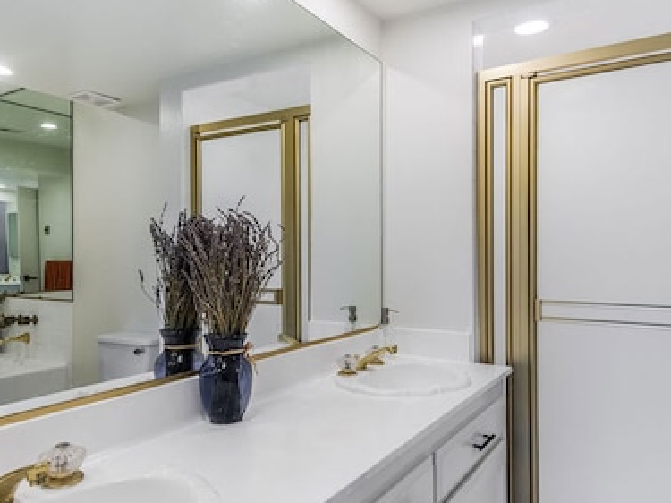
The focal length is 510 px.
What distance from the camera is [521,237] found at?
1998 mm

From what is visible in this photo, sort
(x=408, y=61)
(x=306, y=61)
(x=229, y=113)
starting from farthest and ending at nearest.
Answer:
1. (x=408, y=61)
2. (x=306, y=61)
3. (x=229, y=113)

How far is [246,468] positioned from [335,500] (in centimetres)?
21

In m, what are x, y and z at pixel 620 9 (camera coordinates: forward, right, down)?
(2.05, 1.14, -0.96)

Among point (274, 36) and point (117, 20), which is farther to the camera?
point (274, 36)

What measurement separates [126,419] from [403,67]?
1742 mm

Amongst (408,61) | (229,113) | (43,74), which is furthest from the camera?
(408,61)

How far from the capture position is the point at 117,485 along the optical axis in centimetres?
92

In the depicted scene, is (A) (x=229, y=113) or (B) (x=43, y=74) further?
(A) (x=229, y=113)

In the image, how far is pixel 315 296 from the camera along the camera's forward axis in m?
1.88

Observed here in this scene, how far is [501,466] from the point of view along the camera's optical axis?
73.3 inches

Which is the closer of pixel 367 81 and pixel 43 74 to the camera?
pixel 43 74

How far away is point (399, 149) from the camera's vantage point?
2192 millimetres

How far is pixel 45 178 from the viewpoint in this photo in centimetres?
110

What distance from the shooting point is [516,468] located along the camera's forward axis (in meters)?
2.00

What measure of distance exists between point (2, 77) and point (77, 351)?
580mm

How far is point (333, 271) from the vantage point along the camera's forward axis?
1952 mm

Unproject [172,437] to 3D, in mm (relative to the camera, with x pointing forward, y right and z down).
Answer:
(1210, -385, 441)

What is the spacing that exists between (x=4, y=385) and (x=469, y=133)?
174 cm

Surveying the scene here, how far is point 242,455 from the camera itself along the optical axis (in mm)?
1085

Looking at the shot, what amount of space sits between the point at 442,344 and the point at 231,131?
1180 mm

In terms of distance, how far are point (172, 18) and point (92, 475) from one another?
3.72ft

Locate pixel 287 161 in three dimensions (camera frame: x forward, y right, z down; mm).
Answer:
(1798, -168, -312)
